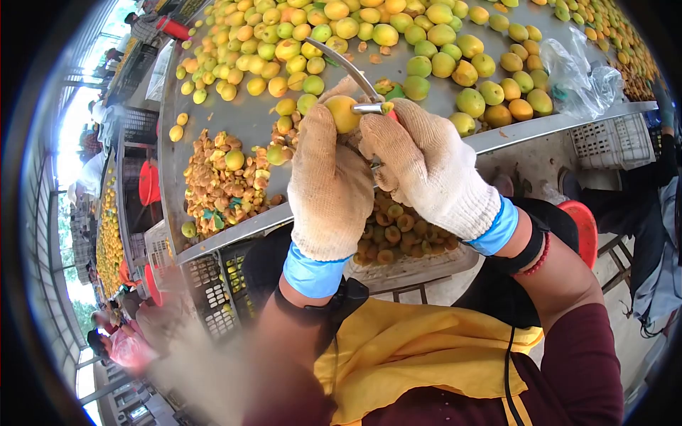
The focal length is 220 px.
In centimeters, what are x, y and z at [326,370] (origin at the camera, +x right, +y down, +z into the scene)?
(-6.2, 27.8, 32.3)

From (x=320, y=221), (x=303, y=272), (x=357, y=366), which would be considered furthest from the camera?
(x=357, y=366)

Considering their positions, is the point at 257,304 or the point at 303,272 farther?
the point at 257,304

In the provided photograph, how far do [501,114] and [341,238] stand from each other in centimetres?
29.8

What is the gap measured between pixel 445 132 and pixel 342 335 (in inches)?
13.26

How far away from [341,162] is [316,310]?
169 millimetres

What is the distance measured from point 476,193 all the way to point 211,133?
602 millimetres

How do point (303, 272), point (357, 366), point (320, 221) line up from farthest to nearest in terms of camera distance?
1. point (357, 366)
2. point (303, 272)
3. point (320, 221)

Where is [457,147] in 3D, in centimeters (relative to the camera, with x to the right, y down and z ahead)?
(7.4, -5.4, 15.0)

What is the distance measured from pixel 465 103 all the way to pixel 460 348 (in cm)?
37.0

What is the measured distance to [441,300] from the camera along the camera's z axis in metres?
0.748

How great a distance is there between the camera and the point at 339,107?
16.1 centimetres

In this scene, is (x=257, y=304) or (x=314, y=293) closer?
(x=314, y=293)

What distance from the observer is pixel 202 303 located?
0.776m

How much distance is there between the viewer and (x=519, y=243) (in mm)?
160

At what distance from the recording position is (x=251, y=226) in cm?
35.0

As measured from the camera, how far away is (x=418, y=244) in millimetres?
594

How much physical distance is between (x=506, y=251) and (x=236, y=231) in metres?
0.411

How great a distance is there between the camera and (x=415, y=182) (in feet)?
0.503

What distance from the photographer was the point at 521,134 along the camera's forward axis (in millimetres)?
231

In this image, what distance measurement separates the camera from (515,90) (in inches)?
9.40

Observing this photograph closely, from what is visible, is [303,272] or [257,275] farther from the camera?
[257,275]

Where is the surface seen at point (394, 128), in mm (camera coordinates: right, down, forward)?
(24, -63, 143)
